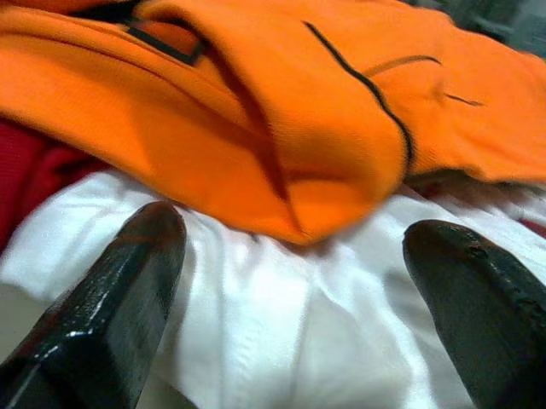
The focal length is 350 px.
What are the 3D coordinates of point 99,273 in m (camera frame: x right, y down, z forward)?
(-0.033, 0.014, 0.066)

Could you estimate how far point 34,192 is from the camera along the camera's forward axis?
0.370 feet

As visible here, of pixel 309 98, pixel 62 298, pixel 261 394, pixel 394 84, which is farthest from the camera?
pixel 394 84

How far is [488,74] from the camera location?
24.0cm

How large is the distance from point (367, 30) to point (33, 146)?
5.92 inches

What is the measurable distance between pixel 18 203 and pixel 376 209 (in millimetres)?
123

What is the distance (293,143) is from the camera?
0.108m

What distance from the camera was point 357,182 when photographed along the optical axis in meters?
0.120

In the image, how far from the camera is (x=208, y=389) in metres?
0.092

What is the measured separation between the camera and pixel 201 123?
120 millimetres

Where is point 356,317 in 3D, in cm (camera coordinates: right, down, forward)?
(2.5, 3.5, 10.3)

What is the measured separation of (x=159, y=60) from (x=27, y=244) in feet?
0.234

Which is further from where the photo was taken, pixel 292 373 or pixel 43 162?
pixel 43 162

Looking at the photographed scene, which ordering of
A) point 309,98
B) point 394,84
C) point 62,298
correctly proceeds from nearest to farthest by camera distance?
1. point 62,298
2. point 309,98
3. point 394,84

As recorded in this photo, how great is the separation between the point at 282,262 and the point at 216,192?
34mm

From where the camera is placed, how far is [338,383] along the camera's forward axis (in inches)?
3.41

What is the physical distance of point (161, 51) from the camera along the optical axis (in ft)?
0.380

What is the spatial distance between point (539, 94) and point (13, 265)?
321mm

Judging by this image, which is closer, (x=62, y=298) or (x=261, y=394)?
(x=62, y=298)

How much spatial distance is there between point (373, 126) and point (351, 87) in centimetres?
1.9

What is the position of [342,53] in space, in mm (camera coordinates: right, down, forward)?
(30, -64, 146)

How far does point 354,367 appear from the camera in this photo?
0.294ft
